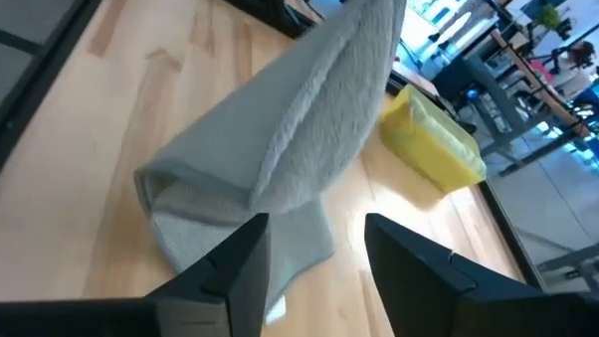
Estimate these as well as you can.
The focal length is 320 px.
Query: Taking depth into account, what's the distance between the spot at (x=374, y=302) and the spot at (x=481, y=105)?
A: 375.4 centimetres
B: 235.5 centimetres
Result: A: 375.4 centimetres
Query: Taking depth into account, what's the distance between the spot at (x=185, y=107) and the spot at (x=548, y=205)?
A: 777.6 centimetres
B: 438.2 centimetres
Result: B: 438.2 centimetres
Query: Taking depth into account, what's the distance between the spot at (x=120, y=201) and the spot at (x=50, y=77)?
A: 27.3 centimetres
B: 12.9 centimetres
Result: B: 12.9 centimetres
Query: Does the camera see the spot at (x=374, y=302) from a shorter distance than the spot at (x=481, y=105)?
A: No
B: Yes
Result: B: Yes
